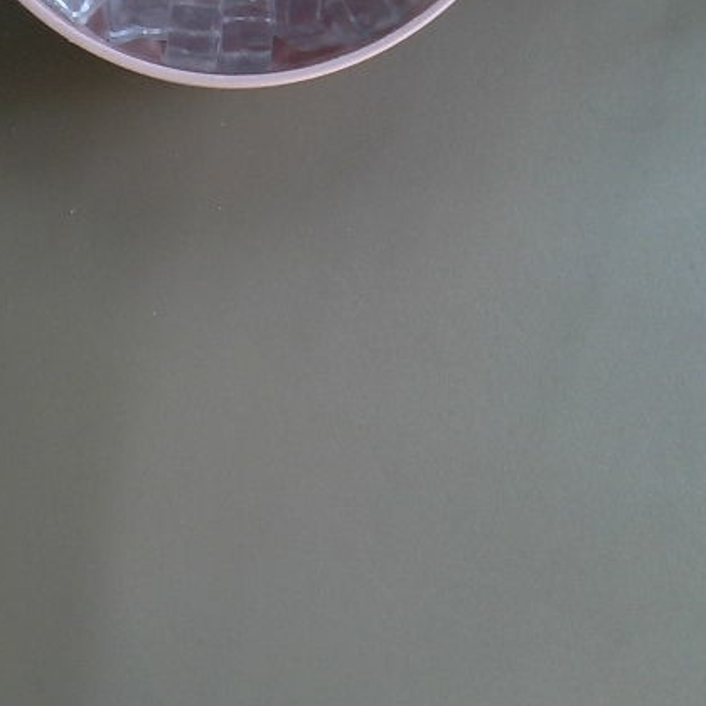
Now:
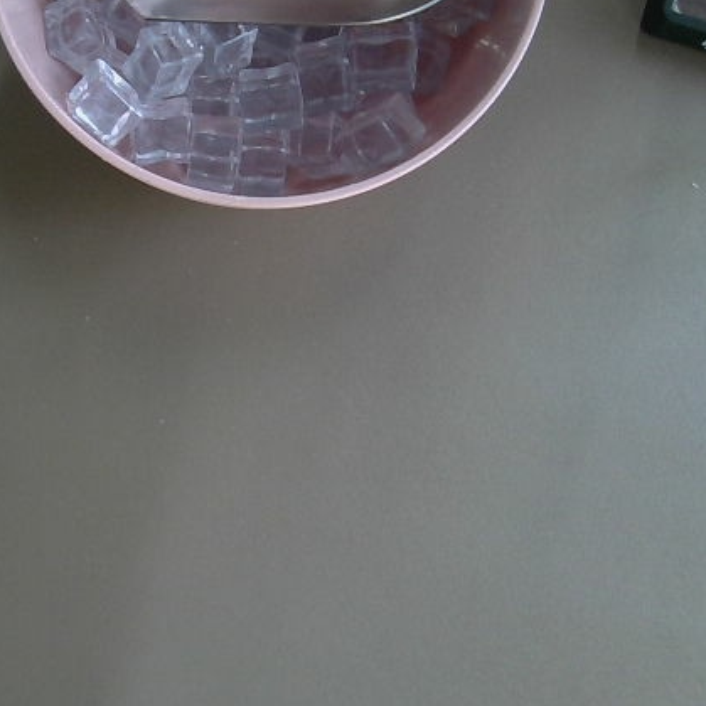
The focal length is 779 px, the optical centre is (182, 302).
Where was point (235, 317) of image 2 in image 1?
[225, 205]
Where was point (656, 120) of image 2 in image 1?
out of view
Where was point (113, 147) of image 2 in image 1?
[83, 25]
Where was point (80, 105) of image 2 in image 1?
out of view
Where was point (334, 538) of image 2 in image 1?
[332, 422]
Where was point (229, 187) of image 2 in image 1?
[212, 65]
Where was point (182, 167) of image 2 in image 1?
[161, 45]
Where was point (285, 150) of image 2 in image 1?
[271, 20]
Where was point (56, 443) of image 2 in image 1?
[49, 341]
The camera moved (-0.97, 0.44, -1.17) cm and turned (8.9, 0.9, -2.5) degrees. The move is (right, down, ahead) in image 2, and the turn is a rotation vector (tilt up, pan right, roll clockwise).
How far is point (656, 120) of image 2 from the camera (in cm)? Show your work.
Match in image 1: out of view, so can't triangulate
Depth by eye: about 36.3 cm
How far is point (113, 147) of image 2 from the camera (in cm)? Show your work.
Match in image 1: (83, 25)
Lens distortion: small
Corrected for the turn = (83, 25) rotated by (-8.9, -0.9, 2.5) degrees = (84, 151)
Parallax in x = 84 - 113 = -29 px
Pixels from centre = 84 - 182 = -98 px
Depth = (focal length * move right - pixels from centre * move ahead) / parallax = (779 * (-0.97) - (-98) * (-1.17)) / (-29) = (-755.63 - 114.66) / (-29) = -870.29 / (-29) = 30.0 cm
